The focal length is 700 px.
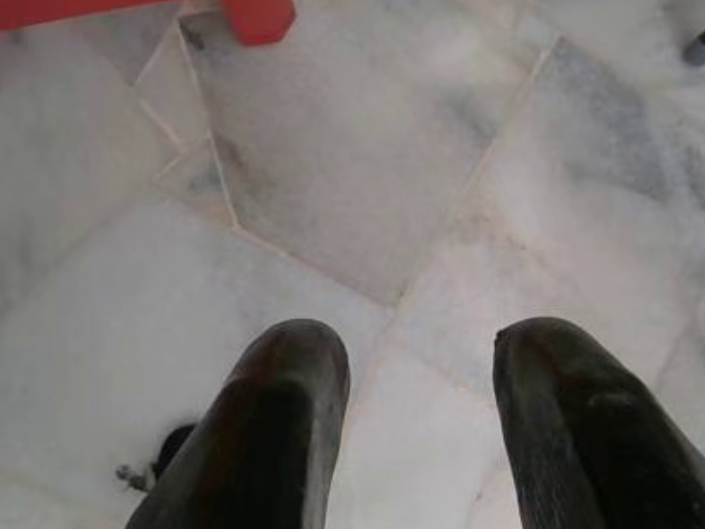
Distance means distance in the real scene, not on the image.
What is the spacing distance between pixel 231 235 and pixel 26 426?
25.4 cm

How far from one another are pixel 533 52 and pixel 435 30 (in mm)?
105

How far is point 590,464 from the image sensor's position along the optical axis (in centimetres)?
6.4

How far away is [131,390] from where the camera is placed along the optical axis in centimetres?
64.6

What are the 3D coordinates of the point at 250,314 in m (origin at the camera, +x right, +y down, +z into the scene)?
(-0.097, 0.048, 0.663)

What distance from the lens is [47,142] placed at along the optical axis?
2.158 ft

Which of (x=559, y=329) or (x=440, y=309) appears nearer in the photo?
(x=559, y=329)

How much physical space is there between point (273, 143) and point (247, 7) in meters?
0.126

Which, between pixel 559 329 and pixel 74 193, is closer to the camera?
pixel 559 329

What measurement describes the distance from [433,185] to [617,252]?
207 mm

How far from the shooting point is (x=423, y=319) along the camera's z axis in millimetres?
681

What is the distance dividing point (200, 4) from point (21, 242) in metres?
0.280

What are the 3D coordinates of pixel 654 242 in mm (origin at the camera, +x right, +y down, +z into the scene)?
(317, -24, 717)

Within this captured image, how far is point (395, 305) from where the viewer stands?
2.228ft

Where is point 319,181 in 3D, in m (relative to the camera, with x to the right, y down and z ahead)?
(-0.032, -0.080, 0.682)

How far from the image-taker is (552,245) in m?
0.703

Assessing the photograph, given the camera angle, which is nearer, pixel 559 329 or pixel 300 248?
pixel 559 329

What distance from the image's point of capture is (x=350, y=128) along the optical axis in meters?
0.690

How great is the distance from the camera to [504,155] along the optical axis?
70.6 centimetres

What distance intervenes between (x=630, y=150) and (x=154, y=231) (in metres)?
0.490

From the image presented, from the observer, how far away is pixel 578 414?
6.8 centimetres
